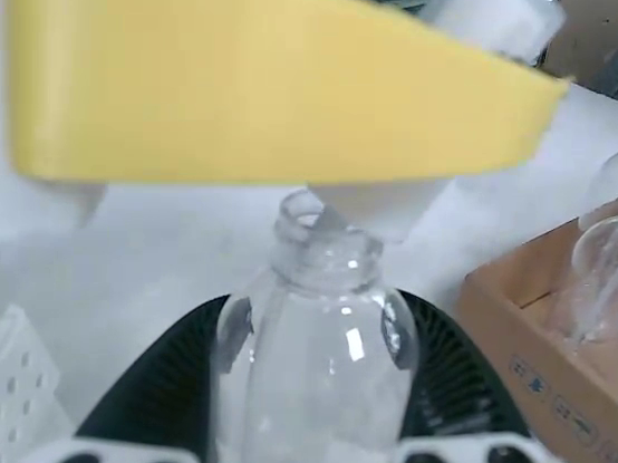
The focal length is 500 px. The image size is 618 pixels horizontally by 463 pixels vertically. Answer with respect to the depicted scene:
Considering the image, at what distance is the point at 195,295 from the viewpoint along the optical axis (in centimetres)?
30.4

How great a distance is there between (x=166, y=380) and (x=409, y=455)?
1.82 inches

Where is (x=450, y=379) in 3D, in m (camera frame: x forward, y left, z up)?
(0.095, -0.027, -0.028)

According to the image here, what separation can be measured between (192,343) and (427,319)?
0.05 metres

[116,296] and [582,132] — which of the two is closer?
[116,296]

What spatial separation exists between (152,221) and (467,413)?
29.6 cm

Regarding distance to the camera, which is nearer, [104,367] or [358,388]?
[358,388]

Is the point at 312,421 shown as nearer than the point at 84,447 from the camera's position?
No

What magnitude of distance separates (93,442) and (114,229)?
281 millimetres

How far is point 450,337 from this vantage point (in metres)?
0.10

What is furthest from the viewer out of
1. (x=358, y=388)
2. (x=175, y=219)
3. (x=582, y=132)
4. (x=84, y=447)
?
(x=582, y=132)

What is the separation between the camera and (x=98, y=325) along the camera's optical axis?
0.28 m

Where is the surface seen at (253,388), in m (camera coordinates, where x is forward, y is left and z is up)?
(0.103, 0.011, -0.032)

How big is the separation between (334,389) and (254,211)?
275 millimetres

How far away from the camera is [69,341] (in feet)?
0.90

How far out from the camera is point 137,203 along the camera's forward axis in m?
0.36

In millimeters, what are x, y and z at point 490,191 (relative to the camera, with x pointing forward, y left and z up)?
(430, -157, 35)

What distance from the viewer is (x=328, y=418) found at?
0.10 meters

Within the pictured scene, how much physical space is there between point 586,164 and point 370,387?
0.42 m

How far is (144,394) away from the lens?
91 mm

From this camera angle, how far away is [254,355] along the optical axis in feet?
0.34

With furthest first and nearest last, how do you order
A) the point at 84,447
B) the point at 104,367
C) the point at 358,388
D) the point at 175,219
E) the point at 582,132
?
the point at 582,132, the point at 175,219, the point at 104,367, the point at 358,388, the point at 84,447

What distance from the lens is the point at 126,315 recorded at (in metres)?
0.29
